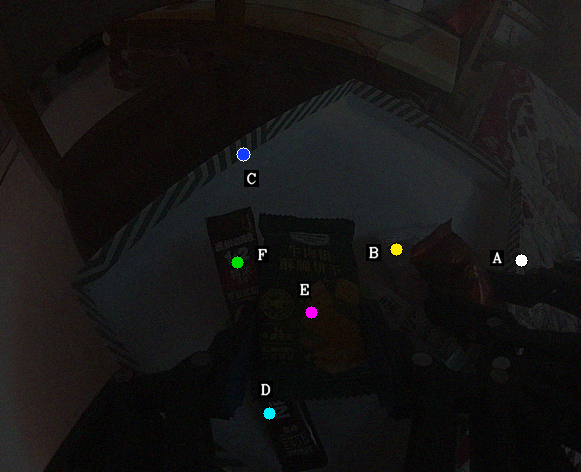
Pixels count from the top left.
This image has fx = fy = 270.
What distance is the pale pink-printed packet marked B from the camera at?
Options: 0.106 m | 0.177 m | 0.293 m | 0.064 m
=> 0.177 m
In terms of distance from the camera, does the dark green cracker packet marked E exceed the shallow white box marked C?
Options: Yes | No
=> No
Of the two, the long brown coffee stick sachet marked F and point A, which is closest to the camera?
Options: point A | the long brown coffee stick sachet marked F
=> the long brown coffee stick sachet marked F
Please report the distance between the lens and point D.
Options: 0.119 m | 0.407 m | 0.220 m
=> 0.119 m
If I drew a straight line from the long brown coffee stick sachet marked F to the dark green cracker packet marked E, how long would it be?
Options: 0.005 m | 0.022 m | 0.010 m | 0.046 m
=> 0.046 m
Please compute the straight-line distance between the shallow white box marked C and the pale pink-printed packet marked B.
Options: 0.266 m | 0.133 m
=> 0.133 m
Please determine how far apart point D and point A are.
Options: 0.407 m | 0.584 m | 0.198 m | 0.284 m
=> 0.284 m
